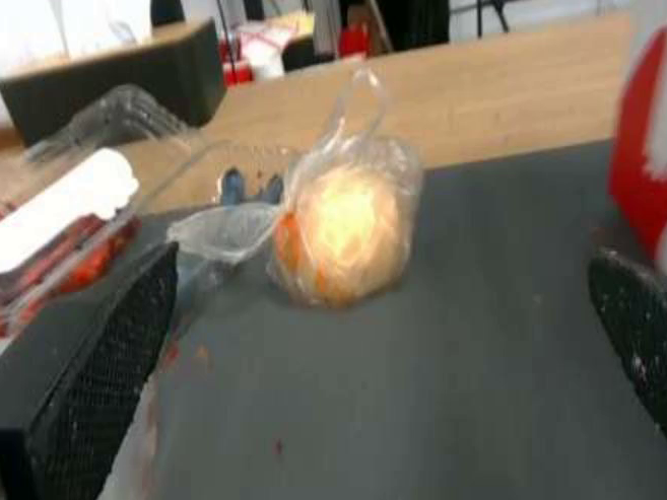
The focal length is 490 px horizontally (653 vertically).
Q1. Which of these two is further from the camera: the point at <131, 43>, the point at <139, 314>?
A1. point at <131, 43>

Q2. Say which is nearer to the lens: the food bag near <347, 224> or the point at <526, 203>.
A2. food bag near <347, 224>

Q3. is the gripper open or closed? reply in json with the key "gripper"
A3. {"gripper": "open"}

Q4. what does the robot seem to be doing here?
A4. probably picking up a bagged item

Q5. How far is the point at <198, 103> beyond the point at <456, 293> as seen from the camera (centimeters)? Leave out the unit.
A5. 26.7

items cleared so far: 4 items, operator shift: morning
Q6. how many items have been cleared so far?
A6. 4 items have been cleared so far.

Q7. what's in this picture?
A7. a clear plastic bag with something round and pale orange in it sits on a dark grey surface between two black gripper fingers, with a clear plastic container on the left and a red and white object on the right.

